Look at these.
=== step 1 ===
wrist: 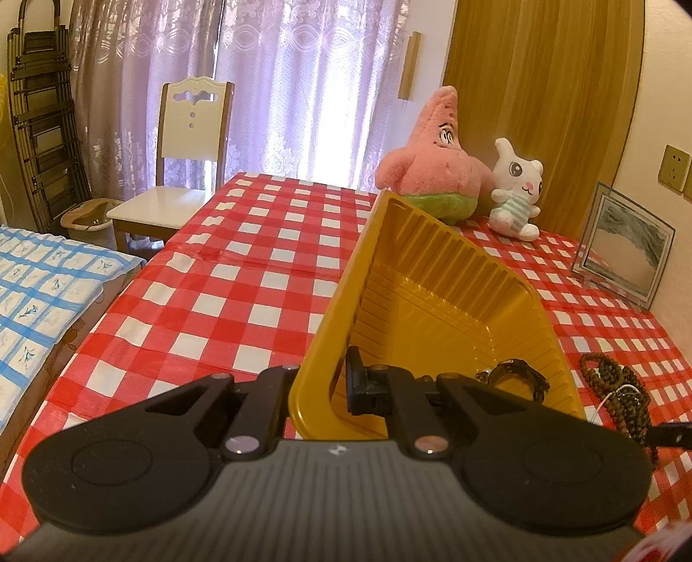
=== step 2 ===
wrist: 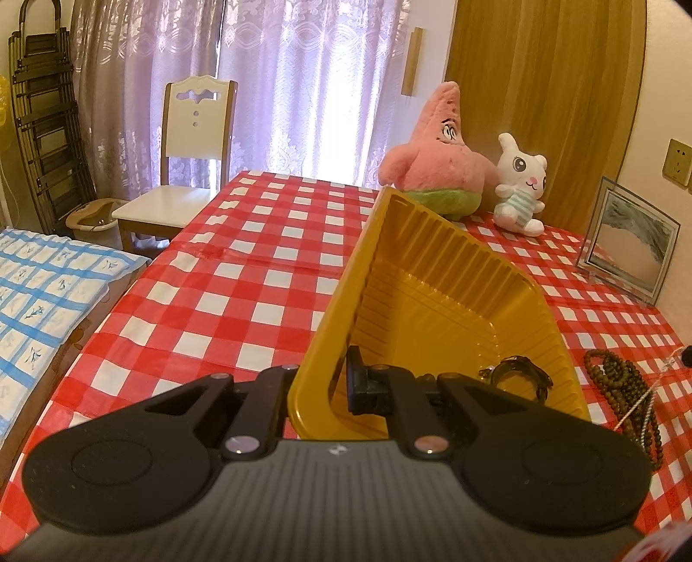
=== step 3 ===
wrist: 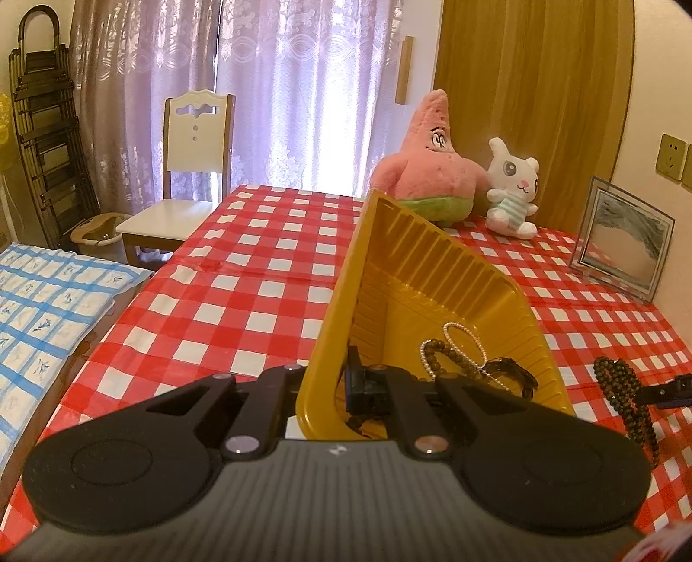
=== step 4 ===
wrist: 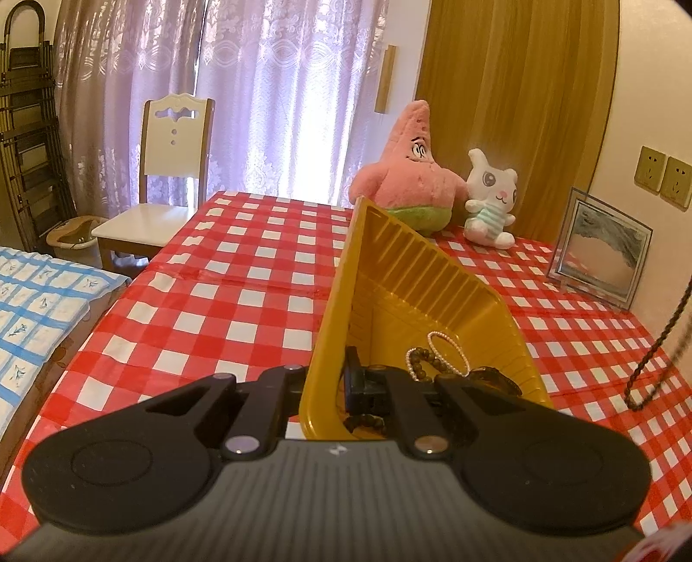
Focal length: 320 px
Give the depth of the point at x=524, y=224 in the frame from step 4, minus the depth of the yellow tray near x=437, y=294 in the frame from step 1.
33 cm
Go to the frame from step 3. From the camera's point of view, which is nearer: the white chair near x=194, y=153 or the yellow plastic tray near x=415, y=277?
the yellow plastic tray
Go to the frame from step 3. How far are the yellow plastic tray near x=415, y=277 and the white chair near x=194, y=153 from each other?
around 135 cm
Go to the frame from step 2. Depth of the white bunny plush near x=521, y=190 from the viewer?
around 50 cm
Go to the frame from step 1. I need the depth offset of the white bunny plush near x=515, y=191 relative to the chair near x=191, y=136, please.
around -74 cm
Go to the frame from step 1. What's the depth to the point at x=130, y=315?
around 25 cm
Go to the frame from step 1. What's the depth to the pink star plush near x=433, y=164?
around 47 cm
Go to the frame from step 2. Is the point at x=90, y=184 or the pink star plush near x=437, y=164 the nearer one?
the pink star plush near x=437, y=164
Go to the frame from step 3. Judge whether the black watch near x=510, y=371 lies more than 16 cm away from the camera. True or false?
true
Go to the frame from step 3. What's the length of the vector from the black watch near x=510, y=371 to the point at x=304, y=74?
around 140 cm
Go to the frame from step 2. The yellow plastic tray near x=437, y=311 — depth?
around 30 cm
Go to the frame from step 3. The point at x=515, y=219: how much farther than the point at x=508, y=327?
around 23 cm
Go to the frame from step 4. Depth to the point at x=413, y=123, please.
around 51 cm
